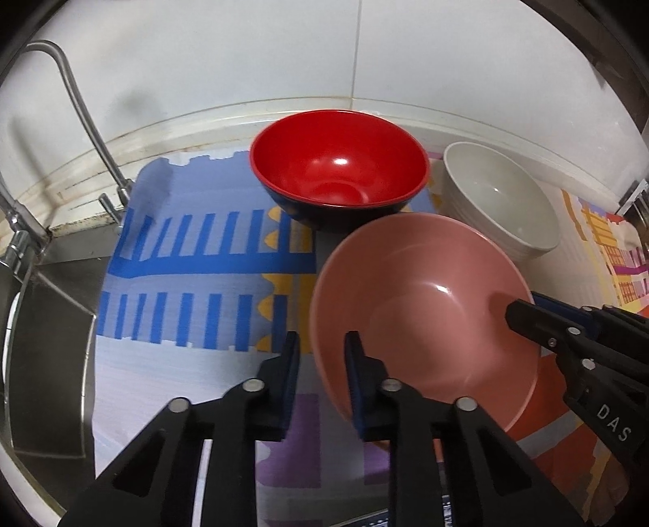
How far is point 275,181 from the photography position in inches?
6.50

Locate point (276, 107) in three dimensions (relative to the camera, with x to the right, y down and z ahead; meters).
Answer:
(-0.045, -0.167, 0.204)

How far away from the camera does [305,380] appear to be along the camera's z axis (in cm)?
13.7

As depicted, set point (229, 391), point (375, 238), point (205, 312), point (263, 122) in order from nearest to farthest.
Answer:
point (229, 391) → point (375, 238) → point (205, 312) → point (263, 122)

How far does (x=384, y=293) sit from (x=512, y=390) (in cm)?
9.7

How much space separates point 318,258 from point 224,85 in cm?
19.5

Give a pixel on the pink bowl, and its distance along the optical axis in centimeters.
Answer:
[426,316], 14.5 centimeters

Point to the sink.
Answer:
(53, 345)

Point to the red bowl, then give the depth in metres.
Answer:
(341,170), 0.194 metres

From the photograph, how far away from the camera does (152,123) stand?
191 mm

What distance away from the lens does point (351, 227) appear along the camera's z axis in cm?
14.3

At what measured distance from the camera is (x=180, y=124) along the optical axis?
0.200 m

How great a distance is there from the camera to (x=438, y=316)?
14.4 centimetres

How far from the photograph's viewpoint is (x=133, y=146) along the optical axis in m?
0.202

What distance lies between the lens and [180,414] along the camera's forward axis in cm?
5.7

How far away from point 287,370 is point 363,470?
90 millimetres

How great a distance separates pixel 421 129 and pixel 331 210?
18.3cm

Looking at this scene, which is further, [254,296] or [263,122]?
[263,122]

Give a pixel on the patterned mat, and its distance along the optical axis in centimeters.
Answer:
(195,264), 17.3 centimeters

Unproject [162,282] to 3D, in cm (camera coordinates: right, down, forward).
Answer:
(-12.3, 0.5, 16.5)

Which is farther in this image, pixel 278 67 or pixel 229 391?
pixel 278 67
